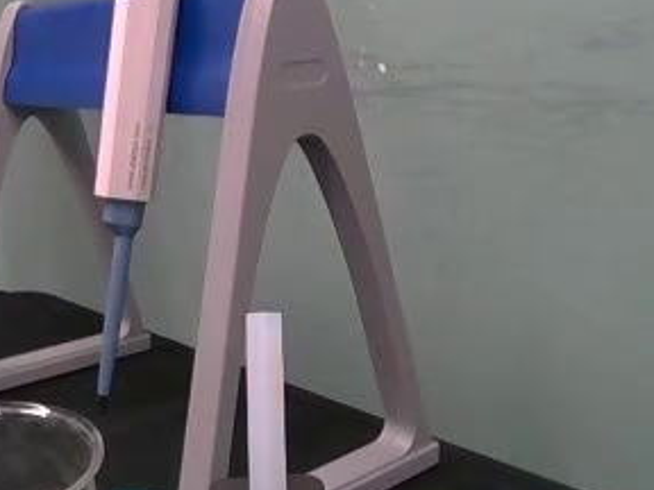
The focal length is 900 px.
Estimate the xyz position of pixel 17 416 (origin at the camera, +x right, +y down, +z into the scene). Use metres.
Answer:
(-0.108, 0.060, 0.306)

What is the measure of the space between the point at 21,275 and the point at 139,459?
1198mm

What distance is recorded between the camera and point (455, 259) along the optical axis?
84.9cm

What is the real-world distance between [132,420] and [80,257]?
91.0 centimetres

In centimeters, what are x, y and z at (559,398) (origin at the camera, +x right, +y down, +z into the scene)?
(19.6, 13.0, 80.4)

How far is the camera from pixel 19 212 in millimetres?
1572

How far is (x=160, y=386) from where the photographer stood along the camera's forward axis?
0.625 metres

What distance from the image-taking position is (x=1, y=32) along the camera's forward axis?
0.594 metres

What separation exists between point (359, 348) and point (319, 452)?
0.426 metres

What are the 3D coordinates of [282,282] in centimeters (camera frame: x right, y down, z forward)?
(-5.3, 4.2, 103.6)

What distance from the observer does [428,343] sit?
2.949 ft

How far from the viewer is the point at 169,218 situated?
1.173 meters

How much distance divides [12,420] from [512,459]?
0.629 m

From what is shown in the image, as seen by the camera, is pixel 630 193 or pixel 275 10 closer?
pixel 275 10

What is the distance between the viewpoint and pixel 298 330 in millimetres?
1032

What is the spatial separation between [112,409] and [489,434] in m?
0.409

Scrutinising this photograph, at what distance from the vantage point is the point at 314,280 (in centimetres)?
99.5

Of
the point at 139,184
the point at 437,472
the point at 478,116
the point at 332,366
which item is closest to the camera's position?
the point at 139,184

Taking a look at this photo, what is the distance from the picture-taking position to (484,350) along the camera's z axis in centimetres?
85.0

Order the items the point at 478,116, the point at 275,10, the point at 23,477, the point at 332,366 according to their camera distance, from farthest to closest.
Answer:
the point at 332,366, the point at 478,116, the point at 275,10, the point at 23,477

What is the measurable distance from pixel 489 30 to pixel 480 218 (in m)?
0.166

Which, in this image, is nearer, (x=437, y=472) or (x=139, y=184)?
(x=139, y=184)

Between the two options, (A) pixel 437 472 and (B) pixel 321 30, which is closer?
(B) pixel 321 30
